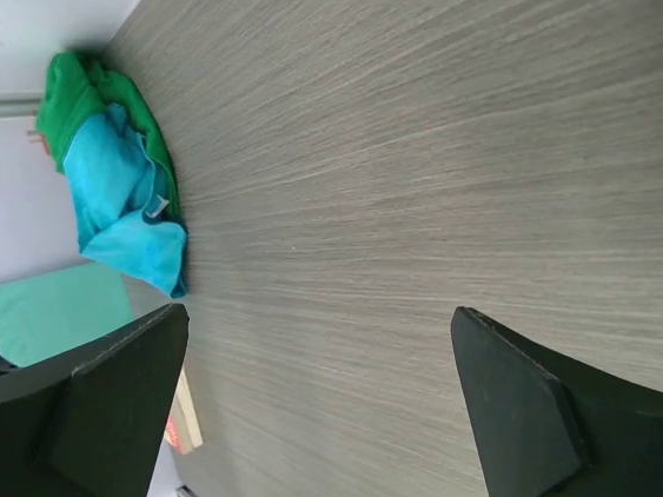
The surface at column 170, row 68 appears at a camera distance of 455mm.
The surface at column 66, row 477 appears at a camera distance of 81mm.
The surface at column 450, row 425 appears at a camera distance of 298mm.
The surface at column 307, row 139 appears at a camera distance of 330mm.
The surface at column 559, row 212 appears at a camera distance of 213mm.
